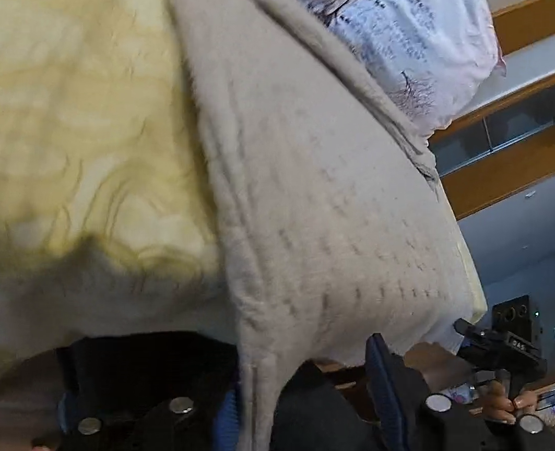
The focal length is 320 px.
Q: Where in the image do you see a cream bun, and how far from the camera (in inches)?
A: not in view
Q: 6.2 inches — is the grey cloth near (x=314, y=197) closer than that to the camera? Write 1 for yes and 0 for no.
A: 1
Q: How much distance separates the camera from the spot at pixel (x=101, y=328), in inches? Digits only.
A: 2.8
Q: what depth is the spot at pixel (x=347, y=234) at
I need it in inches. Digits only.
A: 5.0
